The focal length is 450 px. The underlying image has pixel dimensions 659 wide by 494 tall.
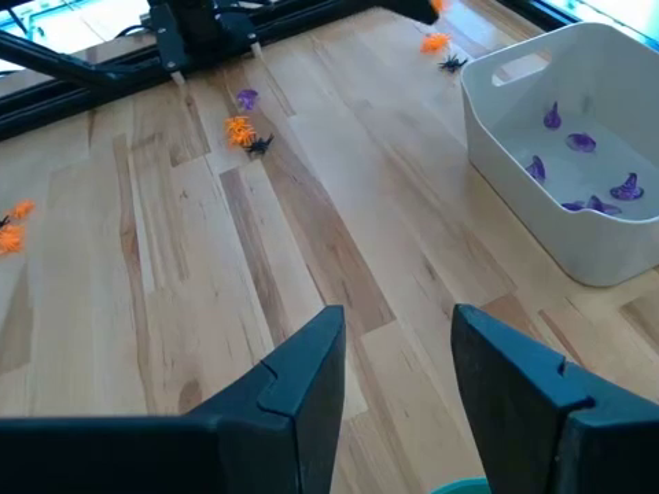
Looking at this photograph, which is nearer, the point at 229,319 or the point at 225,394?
the point at 225,394

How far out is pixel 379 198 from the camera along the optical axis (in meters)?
0.393

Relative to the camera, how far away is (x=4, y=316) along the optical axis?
39.7 cm

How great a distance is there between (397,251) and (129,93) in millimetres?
439

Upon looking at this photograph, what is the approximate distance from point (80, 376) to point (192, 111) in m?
0.321

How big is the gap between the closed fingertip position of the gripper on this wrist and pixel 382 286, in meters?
0.231

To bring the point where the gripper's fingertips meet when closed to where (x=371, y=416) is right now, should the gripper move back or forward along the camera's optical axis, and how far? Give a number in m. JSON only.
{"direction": "forward", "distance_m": 0.172}

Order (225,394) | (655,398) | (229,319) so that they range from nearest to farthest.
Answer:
1. (225,394)
2. (655,398)
3. (229,319)

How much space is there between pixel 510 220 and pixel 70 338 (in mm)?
364

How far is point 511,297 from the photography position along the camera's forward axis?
12.17 inches

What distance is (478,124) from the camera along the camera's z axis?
1.119 ft

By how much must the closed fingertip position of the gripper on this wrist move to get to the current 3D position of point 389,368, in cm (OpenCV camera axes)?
(2.2, 6.3, 18.9)

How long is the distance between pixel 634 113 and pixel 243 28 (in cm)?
46.7

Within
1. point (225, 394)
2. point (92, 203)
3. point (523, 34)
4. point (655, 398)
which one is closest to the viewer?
point (225, 394)

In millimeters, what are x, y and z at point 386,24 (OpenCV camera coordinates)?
(76, -293, 578)

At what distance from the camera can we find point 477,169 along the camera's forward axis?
389 millimetres

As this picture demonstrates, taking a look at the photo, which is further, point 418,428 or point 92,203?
point 92,203

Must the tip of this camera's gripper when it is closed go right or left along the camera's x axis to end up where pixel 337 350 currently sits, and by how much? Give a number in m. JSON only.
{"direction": "left", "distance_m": 0.017}

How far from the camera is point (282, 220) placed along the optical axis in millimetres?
400

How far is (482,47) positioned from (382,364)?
1.309 ft

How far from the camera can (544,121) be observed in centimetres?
39.8

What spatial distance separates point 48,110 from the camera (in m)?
0.578

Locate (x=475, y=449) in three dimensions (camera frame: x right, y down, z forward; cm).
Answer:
(8.6, 11.9, 25.6)

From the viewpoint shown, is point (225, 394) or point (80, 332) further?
point (80, 332)

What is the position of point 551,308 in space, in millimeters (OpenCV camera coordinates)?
(154, 42, 298)

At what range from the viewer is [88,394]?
0.334m

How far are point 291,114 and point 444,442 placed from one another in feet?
1.207
